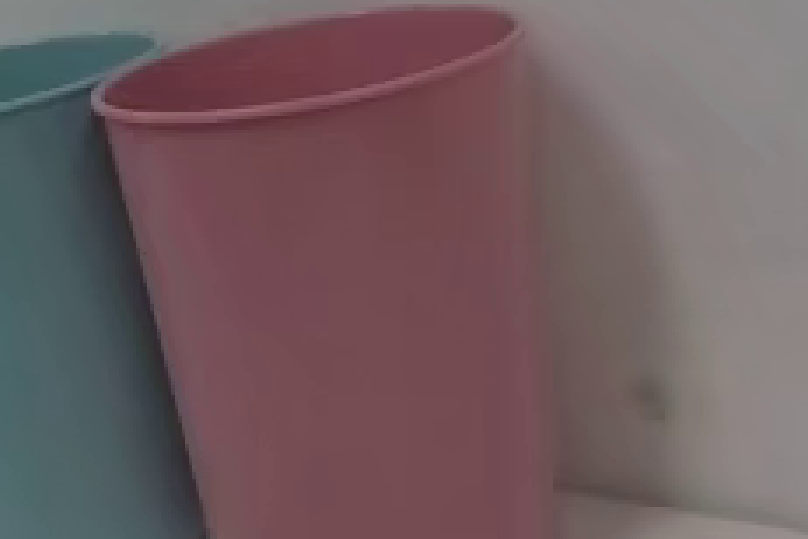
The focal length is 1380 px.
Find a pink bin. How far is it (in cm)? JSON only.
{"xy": [341, 274], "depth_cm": 47.2}
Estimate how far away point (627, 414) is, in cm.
59.6
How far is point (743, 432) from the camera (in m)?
0.57
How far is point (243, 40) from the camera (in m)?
0.58
